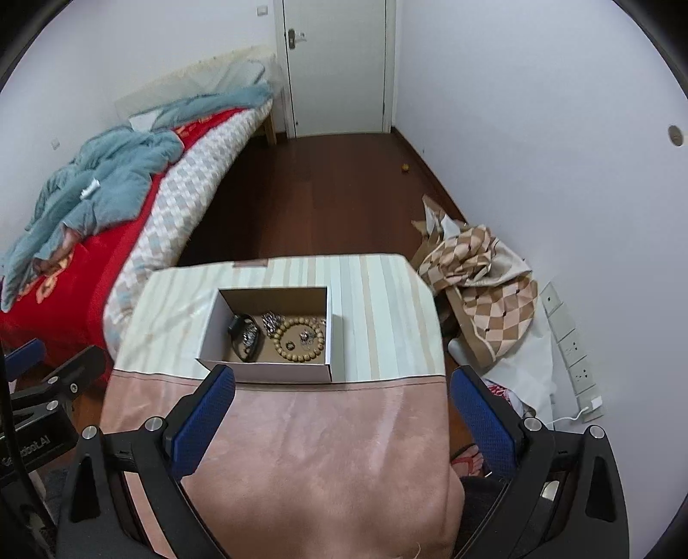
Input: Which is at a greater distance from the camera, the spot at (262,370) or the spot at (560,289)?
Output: spot at (560,289)
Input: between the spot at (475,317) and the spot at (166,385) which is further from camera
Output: spot at (475,317)
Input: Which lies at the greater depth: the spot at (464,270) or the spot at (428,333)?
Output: spot at (464,270)
